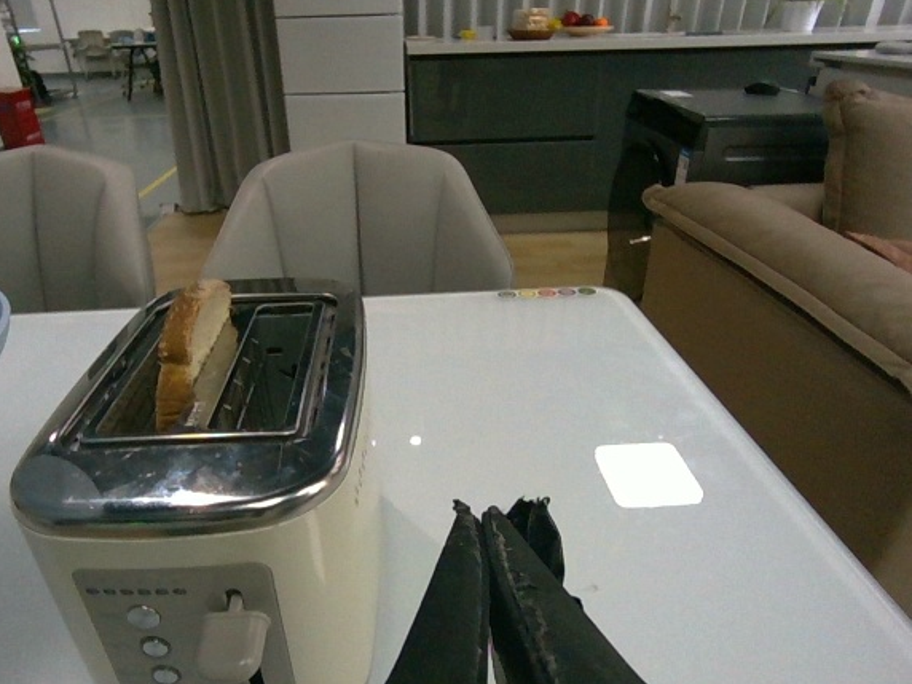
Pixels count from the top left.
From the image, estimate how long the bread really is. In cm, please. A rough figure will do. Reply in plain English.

8 cm.

